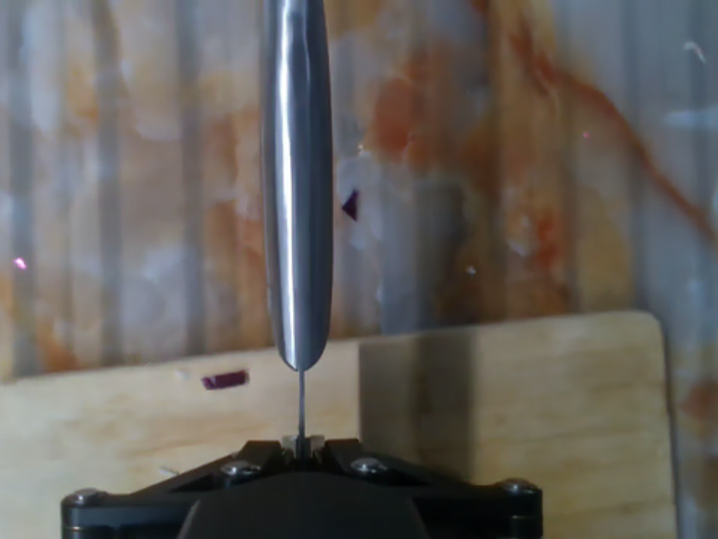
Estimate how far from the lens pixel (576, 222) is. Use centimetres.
37.4 centimetres.

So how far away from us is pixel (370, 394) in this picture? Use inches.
13.0 inches.

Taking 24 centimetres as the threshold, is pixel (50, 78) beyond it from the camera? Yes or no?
Yes.

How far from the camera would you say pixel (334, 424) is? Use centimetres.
32.6 centimetres.

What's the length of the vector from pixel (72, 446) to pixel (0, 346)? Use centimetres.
6.1 centimetres.

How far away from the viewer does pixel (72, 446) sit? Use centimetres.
30.1 centimetres.

